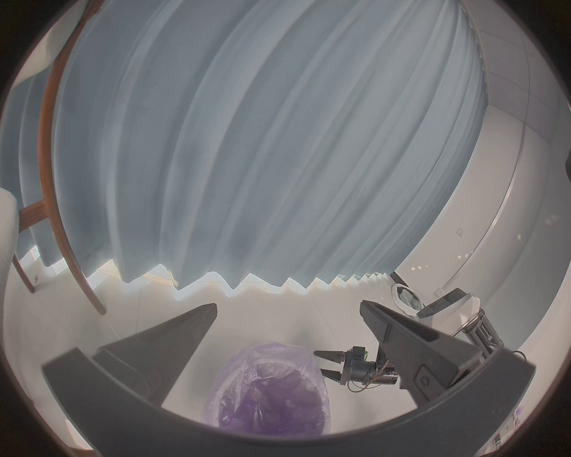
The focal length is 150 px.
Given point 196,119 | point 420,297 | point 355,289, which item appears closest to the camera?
point 196,119

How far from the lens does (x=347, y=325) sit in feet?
2.377

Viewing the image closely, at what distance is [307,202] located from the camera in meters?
0.515

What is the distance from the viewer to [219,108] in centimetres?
24.0

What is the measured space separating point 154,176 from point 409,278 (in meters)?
2.156

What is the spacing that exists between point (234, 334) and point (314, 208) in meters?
0.532

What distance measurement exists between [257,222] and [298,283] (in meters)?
0.533

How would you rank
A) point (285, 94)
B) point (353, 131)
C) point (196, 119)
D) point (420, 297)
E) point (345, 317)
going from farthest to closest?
point (420, 297), point (345, 317), point (353, 131), point (285, 94), point (196, 119)

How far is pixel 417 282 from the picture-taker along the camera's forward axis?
1.328m

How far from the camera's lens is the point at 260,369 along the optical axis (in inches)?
9.24

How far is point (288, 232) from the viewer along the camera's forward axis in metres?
0.579

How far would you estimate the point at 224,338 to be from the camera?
0.437 meters

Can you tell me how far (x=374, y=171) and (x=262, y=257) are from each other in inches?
22.69

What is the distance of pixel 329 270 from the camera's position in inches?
33.12

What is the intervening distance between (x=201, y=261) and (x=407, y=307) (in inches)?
62.00

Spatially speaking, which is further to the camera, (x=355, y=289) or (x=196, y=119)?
(x=355, y=289)

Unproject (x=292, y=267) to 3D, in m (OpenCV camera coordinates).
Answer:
(0.025, 0.168, 0.660)

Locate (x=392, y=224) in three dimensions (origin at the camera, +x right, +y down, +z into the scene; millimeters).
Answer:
(638, -25, 824)

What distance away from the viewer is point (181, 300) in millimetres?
465

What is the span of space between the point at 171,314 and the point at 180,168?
463mm

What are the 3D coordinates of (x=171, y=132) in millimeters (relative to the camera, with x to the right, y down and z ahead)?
(-260, -218, 264)

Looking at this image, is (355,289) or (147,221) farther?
(355,289)

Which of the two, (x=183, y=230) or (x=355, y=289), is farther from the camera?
(x=355, y=289)
